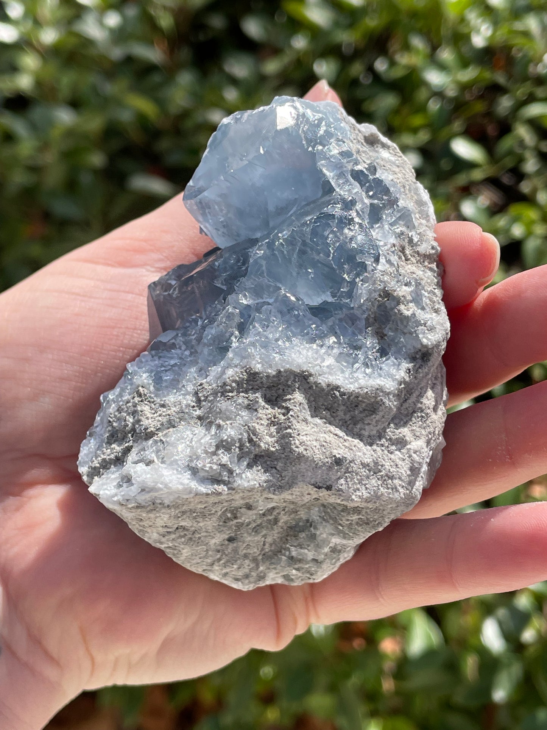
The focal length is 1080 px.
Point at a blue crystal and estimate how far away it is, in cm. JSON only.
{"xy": [283, 356], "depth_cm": 20.3}
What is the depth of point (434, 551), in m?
0.219
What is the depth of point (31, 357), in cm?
24.2
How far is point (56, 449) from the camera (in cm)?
24.0
